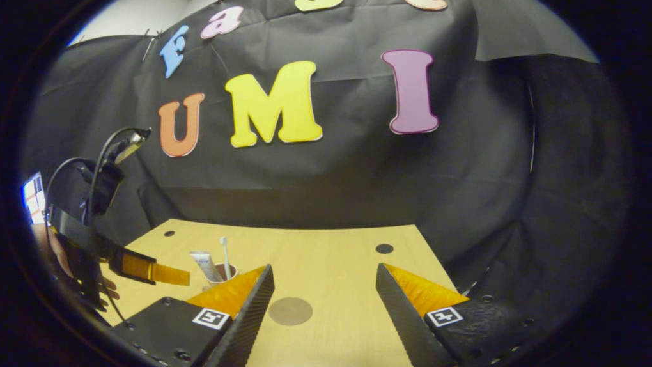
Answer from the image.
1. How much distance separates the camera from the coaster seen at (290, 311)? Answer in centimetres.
The coaster seen at (290, 311) appears at a camera distance of 34.9 cm.
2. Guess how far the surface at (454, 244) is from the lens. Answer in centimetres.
Along the camera's viewing axis, the surface at (454, 244) is 63.5 cm out.
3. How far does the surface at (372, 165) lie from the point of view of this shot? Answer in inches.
Seen from the camera, the surface at (372, 165) lies at a depth of 24.6 in.
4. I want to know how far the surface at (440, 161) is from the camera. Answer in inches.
The surface at (440, 161) has a depth from the camera of 22.5 in.
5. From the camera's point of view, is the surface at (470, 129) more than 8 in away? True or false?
True
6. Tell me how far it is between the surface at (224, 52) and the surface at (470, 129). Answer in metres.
Measured in 3D, the distance from the surface at (224, 52) to the surface at (470, 129) is 0.934 m.
